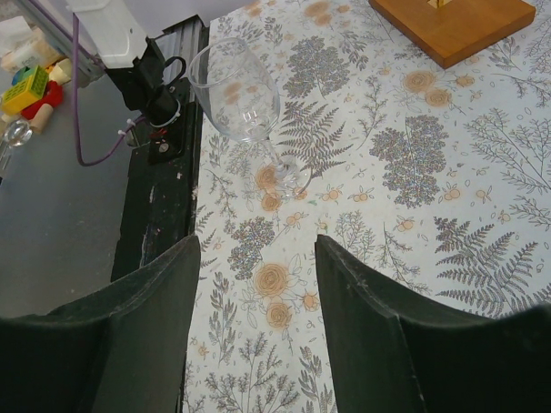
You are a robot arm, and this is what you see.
Measured along the approach axis, the fingertips are short of the patterned cloth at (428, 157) by 223 millimetres.
The horizontal offset in the image from the tool tip to the patterned cloth is 197 millimetres to the right.
